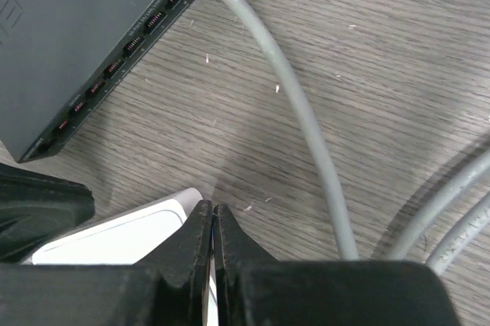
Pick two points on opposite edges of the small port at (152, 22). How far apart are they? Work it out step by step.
Actual size ≈ 1.2 cm
Edges: (144, 31), (164, 12)
Apparent size = √((164 − 144)² + (31 − 12)²) = 28 px
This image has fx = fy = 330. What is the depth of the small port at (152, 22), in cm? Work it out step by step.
Distance = focal length × actual size / apparent size = 330 × 1.2 / 28 = 14.1 cm
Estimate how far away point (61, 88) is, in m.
0.150
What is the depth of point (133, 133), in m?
0.171
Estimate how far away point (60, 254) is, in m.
0.174
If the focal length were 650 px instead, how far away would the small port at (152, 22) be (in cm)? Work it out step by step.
Distance = focal length × actual size / apparent size = 650 × 1.2 / 28 = 27.9 cm
